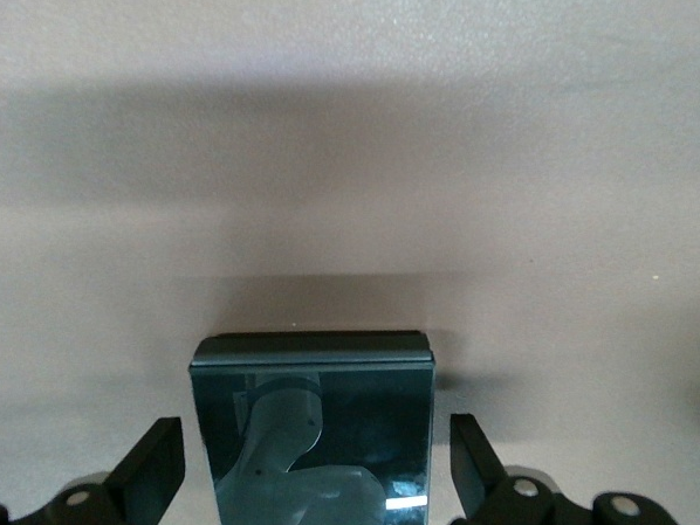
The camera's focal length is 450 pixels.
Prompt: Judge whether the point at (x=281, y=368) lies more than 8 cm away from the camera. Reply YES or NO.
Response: YES.

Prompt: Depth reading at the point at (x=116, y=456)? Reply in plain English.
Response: Roughly 16.3 cm from the viewpoint.

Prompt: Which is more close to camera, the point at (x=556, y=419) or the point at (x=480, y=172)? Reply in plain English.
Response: The point at (x=480, y=172), by the look of it.

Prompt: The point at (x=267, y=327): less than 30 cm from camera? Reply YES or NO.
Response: YES.

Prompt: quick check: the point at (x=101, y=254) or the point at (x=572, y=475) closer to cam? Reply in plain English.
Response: The point at (x=101, y=254) is closest.

